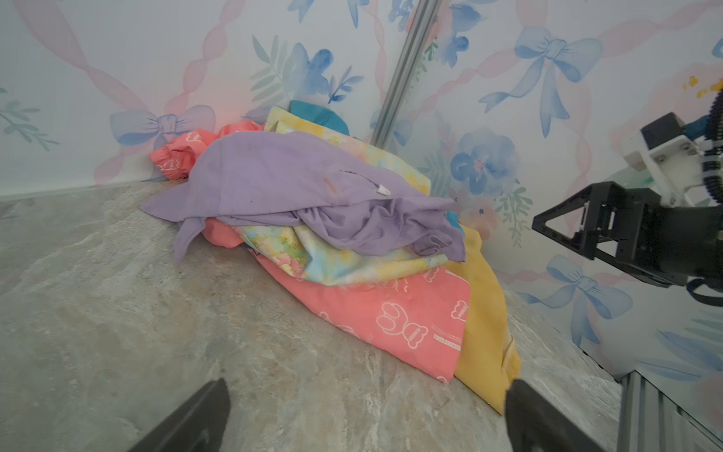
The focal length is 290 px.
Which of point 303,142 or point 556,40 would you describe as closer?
point 303,142

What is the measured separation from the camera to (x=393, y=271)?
1.288ft

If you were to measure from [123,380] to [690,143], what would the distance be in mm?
563

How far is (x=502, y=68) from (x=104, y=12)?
0.638 metres

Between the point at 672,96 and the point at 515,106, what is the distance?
224mm

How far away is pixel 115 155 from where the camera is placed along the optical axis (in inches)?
17.35

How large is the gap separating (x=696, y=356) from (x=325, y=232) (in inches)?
25.31

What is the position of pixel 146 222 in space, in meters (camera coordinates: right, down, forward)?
(-0.298, -0.004, 0.407)

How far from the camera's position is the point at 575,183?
1.757 feet

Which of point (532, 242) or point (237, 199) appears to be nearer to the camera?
point (237, 199)

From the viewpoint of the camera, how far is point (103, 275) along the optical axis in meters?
0.336

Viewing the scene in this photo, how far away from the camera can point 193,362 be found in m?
0.302

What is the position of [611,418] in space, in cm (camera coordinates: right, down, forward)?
(38.4, 27.6, 43.2)

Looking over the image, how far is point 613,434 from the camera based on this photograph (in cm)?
41.2

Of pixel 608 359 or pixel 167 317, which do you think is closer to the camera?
pixel 167 317

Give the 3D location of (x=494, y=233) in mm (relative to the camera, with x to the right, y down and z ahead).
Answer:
(310, 17, 665)

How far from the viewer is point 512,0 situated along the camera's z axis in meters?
0.547

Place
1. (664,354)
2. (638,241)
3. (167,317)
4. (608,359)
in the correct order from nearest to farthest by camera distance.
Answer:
(638,241) → (167,317) → (664,354) → (608,359)

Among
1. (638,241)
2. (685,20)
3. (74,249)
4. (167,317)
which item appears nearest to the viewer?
(638,241)

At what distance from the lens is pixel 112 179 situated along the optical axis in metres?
0.455

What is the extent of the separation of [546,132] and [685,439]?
1.725 ft

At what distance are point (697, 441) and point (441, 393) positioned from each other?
0.472 meters

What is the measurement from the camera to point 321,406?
31.1cm
